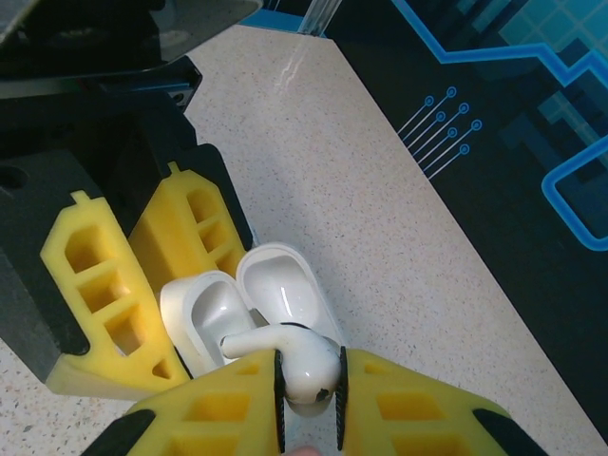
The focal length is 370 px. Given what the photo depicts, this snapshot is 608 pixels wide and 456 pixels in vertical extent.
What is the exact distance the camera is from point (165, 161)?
0.111 meters

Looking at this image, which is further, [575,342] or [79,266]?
[575,342]

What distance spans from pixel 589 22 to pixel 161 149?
2.001 ft

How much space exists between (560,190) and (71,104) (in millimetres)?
622

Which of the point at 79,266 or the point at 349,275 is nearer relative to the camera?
the point at 79,266

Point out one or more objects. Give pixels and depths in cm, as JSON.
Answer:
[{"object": "white earbud", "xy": [302, 363], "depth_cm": 8.1}]

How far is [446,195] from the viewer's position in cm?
67.7

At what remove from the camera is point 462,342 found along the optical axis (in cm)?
51.7

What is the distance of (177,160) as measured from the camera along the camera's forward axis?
0.114 metres

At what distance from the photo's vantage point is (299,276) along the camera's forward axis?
4.27 inches

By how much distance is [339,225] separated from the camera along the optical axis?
51.8 cm

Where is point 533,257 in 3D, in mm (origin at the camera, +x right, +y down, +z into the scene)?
(362, 41, 585)

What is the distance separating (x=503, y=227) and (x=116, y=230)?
638 mm

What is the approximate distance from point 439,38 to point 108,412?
0.699m

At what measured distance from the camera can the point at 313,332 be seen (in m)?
0.091

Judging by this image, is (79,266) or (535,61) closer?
(79,266)

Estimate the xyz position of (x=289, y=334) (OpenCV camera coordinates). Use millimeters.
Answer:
(-4, 25, 90)

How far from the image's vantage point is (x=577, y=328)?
557 millimetres
